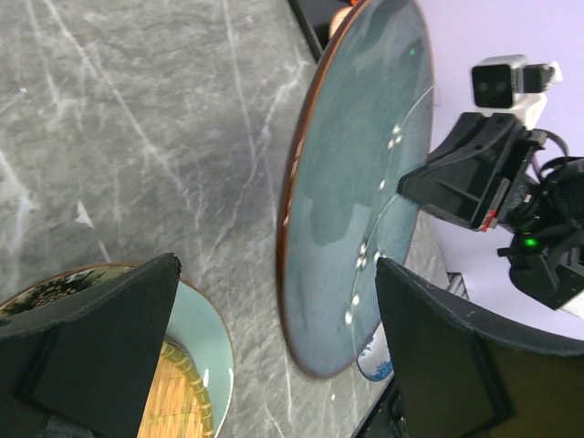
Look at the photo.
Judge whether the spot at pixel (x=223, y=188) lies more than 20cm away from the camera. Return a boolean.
True
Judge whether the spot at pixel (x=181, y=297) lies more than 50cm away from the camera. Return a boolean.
False
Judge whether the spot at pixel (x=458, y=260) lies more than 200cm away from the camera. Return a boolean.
False
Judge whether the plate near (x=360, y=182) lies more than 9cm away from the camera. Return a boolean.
True
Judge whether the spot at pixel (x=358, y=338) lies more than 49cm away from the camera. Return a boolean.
False
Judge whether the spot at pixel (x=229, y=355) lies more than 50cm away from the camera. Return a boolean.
False
